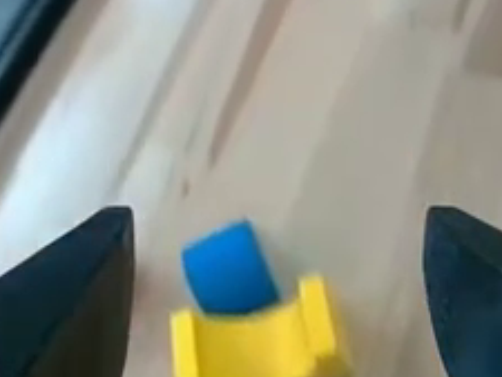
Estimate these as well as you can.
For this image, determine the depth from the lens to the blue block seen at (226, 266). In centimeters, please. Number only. 28.8
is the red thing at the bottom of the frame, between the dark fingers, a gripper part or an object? There's no red thing there; the object at the bottom between the dark fingers is yellow, and I can't tell for sure whether it's part of the gripper.
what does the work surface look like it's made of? It looks like light-colored wood with visible grain.
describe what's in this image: A blurry close-up of a light wood surface with a small blue block next to a yellow piece with raised ends, dark gripper fingers on the left and right, and a dark edge in the top left corner.
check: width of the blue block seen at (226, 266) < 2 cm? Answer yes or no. no
